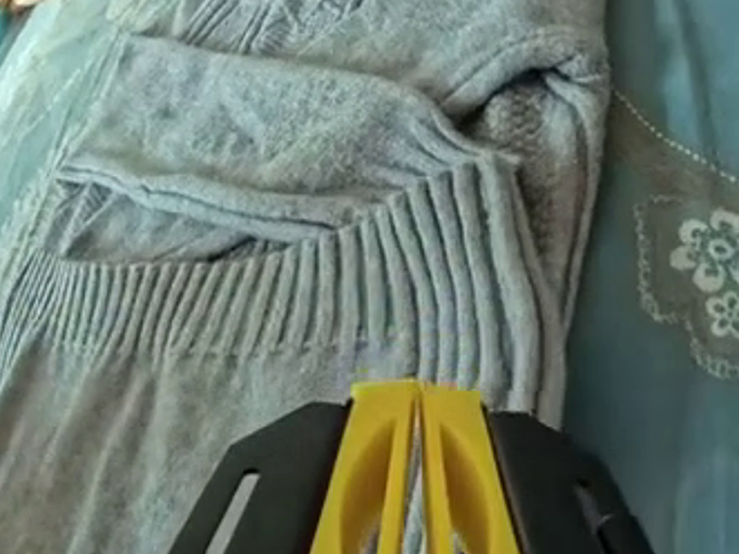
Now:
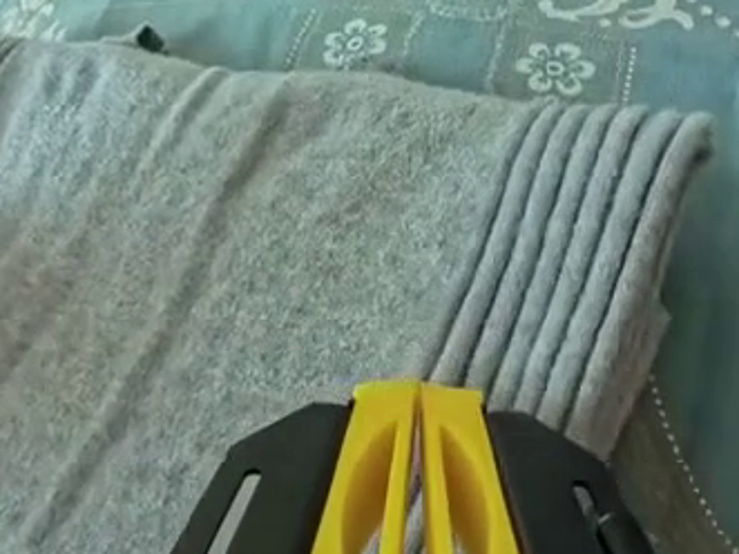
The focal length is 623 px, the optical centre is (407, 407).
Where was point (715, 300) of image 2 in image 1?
[655, 40]
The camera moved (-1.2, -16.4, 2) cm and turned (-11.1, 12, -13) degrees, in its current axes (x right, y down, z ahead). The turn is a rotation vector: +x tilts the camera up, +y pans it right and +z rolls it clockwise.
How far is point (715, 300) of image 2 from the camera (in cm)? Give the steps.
In image 1: (655, 40)
Lens distortion: too large to triangulate
Depth ≈ 23.6 cm
